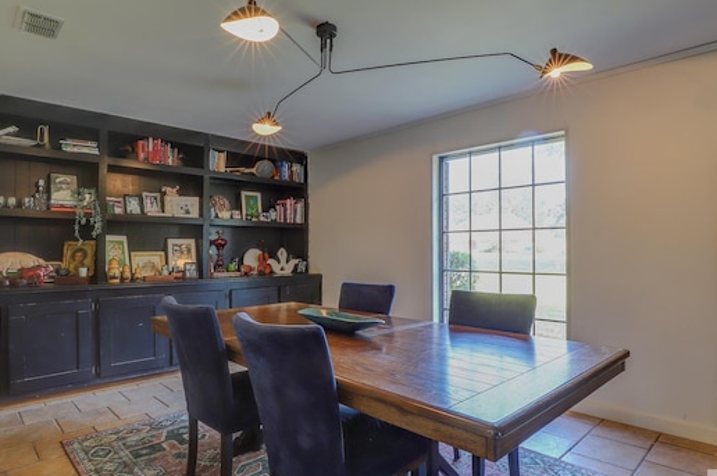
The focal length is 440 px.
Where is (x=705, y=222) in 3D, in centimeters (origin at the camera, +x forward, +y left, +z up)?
(265, -205, 9)

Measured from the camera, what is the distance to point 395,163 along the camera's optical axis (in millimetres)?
4304

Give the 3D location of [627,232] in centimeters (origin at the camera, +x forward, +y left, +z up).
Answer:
(294, -177, 3)

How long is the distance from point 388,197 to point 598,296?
2049 mm

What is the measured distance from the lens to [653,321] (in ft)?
9.28

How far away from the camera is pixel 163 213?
4.30m

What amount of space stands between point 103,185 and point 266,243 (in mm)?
1953

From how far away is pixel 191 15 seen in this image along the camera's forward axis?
219cm

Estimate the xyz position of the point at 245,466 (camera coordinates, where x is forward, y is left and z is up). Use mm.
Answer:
(2291, 609, -1230)

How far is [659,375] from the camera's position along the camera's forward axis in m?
2.80

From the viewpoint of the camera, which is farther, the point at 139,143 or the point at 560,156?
the point at 139,143

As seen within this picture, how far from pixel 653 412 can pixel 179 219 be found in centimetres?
408

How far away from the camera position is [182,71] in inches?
113

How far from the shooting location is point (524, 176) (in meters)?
3.54

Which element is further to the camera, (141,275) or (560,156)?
(141,275)

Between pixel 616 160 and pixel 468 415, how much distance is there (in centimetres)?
255

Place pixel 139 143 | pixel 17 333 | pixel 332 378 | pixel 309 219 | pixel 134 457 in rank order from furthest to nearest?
pixel 309 219 > pixel 139 143 > pixel 17 333 > pixel 134 457 > pixel 332 378

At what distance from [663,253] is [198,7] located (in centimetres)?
304

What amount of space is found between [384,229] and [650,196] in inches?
88.1

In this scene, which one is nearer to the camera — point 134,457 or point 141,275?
point 134,457

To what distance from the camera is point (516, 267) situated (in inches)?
140

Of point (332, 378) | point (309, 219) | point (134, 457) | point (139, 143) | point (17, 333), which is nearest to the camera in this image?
point (332, 378)

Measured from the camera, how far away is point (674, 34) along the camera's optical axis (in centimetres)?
247
